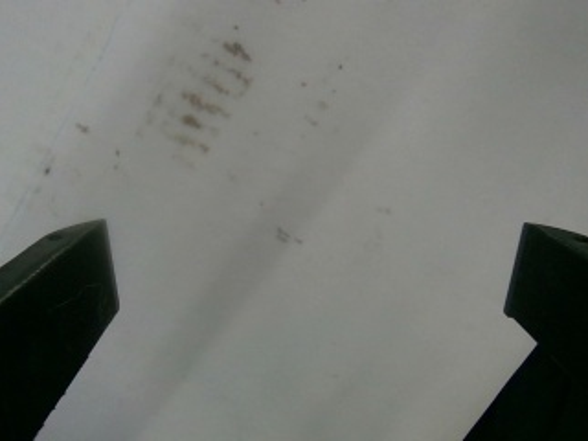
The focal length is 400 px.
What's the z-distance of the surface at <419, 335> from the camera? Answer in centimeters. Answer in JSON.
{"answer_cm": 23.9}
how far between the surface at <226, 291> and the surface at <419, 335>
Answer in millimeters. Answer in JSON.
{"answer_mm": 116}
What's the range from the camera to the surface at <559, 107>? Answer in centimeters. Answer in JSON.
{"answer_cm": 22.6}
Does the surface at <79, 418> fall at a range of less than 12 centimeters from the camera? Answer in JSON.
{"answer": false}
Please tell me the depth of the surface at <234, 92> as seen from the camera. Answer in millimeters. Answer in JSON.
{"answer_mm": 216}
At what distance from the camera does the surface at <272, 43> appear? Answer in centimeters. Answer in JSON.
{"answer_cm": 21.4}
